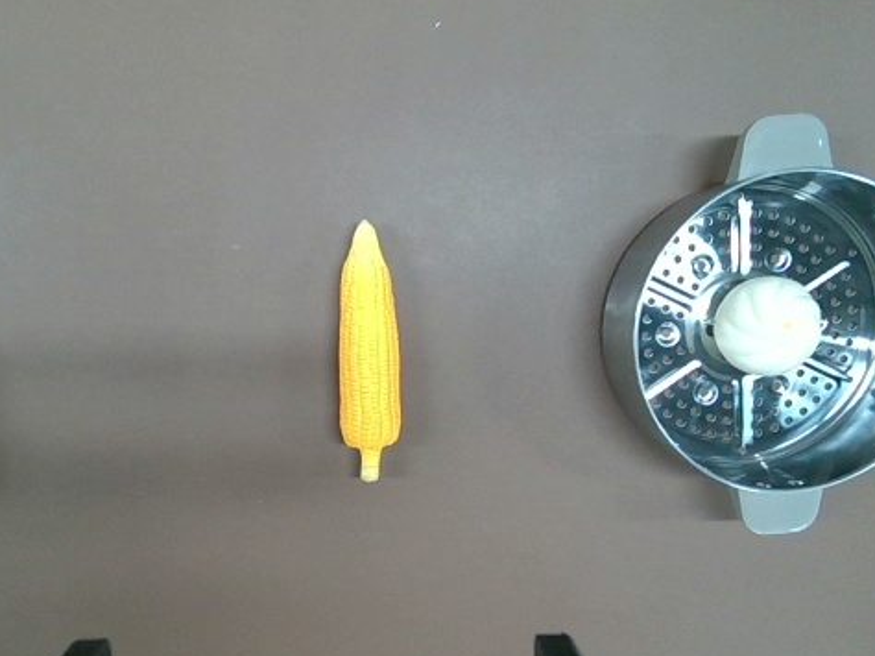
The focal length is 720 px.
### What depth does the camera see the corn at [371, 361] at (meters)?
Approximately 0.545 meters

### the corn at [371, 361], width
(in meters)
Approximately 0.047 meters

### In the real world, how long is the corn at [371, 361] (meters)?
Approximately 0.202 meters

